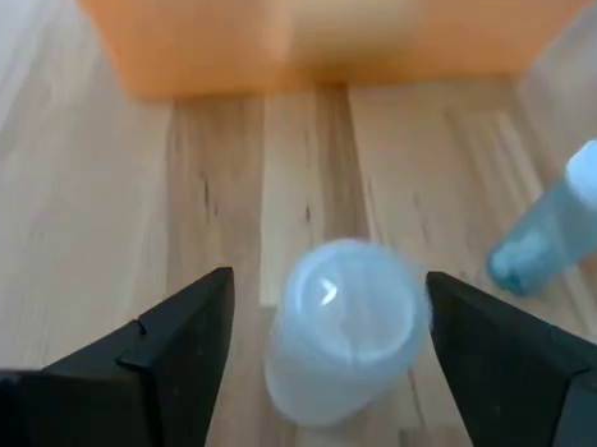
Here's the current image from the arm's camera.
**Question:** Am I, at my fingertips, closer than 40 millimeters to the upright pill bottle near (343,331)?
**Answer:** yes

